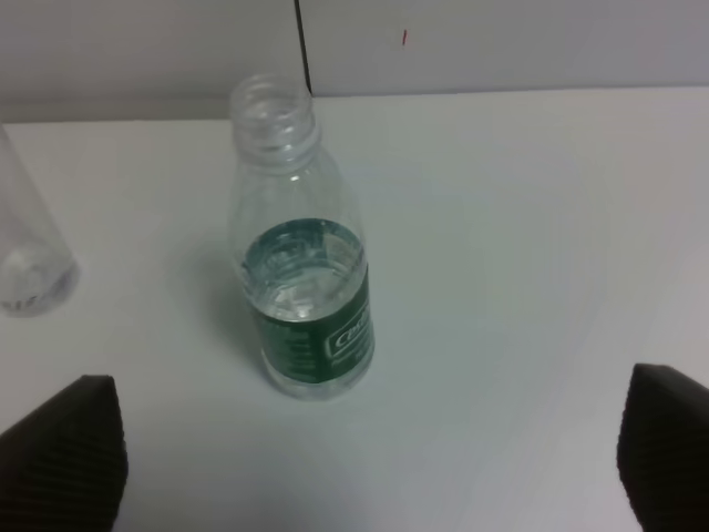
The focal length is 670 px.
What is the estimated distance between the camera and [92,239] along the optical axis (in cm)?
43.6

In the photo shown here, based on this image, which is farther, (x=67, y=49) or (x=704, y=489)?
(x=67, y=49)

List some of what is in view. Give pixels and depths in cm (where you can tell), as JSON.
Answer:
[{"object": "glass", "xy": [24, 249]}, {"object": "bottle", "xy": [304, 266], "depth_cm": 27.6}]

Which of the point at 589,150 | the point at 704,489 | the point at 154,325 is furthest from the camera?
the point at 589,150

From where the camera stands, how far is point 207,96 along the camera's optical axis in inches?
20.40

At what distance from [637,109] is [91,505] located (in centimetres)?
47.8

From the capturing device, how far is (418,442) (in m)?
0.33

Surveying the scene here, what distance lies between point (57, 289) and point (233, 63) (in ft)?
0.69

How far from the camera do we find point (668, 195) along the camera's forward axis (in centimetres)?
42.9

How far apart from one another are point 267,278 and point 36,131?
33.3 cm

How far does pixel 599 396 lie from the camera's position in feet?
1.11

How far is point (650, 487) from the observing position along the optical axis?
10.9cm

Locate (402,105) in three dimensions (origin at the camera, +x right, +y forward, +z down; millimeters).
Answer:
(38, 508, -125)

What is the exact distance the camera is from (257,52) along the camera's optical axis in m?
0.49

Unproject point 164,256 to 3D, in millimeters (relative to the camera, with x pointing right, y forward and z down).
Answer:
(-118, 422, -9)

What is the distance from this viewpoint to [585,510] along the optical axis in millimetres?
302

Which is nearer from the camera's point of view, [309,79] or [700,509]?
[700,509]

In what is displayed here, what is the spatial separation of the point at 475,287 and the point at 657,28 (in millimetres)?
235
